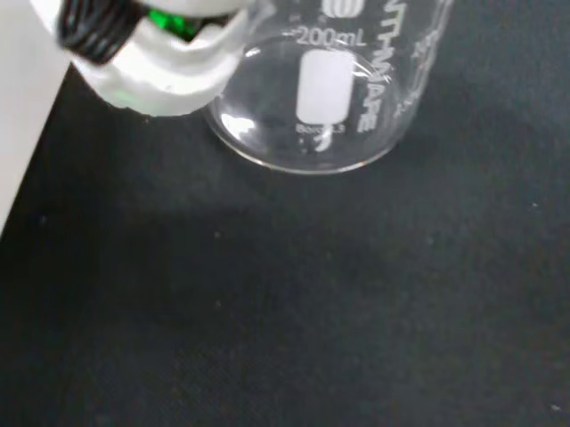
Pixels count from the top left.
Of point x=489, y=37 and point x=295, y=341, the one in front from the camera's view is point x=295, y=341.
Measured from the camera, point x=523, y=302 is 129 millimetres away.
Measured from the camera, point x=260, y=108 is 148 millimetres away.
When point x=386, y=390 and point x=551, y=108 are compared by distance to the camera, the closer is point x=386, y=390.
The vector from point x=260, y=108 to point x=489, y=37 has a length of 90 millimetres.
